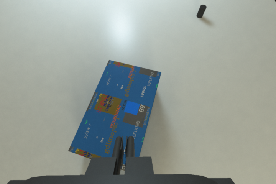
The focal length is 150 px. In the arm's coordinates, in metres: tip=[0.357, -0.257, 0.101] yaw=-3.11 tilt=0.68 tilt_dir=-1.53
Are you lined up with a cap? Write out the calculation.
Cap: pixel (201, 11)
Going straight down, the gripper lands at: (130, 150)
Error right in the picture ~ 0.183 m
Error up in the picture ~ 0.332 m
Picture right, in the arm's axes = (cos(yaw), sin(yaw)) = (cos(-3.11), sin(-3.11)) = (-1.000, -0.032)
Picture up, in the arm's axes = (-sin(yaw), cos(yaw)) = (0.032, -1.000)
Move = error right * picture right + error up * picture up = 0.183 * (-1.000, -0.032) + 0.332 * (0.032, -1.000) = (-0.172, -0.338) m
New position = tip + move = (0.357, -0.257) + (-0.172, -0.338) = (0.185, -0.595) m
Distance to move = sqrt((-0.172)**2 + (-0.338)**2) = 0.379 m
Lined up (within 0.02 m)? 0.379 >= 0.02, so no
